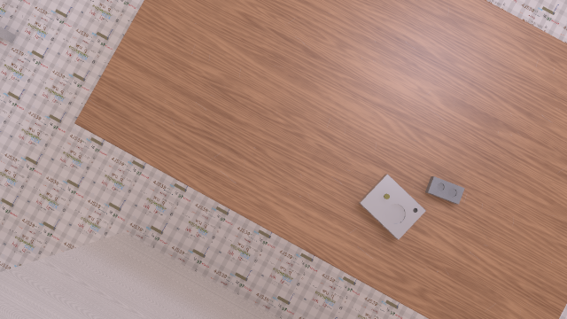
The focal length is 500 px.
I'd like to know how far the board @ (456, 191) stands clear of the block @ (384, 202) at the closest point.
1.1 inches
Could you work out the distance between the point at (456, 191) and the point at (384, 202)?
5.5 inches
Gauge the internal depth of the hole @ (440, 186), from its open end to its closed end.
0.2 inches
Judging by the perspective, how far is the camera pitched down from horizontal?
88 deg
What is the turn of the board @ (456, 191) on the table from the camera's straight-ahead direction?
69 deg
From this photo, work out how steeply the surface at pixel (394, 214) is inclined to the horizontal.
0 deg
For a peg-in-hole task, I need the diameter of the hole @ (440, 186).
0.6 inches
